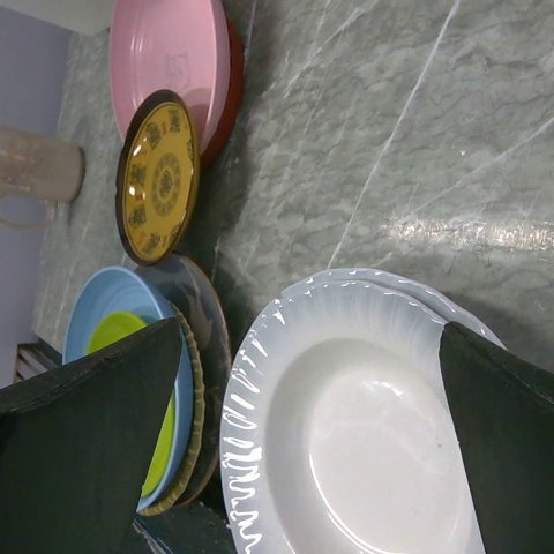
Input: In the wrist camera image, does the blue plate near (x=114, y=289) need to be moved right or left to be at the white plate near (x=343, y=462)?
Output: Right.
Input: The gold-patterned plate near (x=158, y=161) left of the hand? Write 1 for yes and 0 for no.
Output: 1
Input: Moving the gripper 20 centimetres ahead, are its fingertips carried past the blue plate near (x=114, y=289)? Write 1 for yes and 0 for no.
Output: 1
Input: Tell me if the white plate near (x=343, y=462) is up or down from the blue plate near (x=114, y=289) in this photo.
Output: Down.
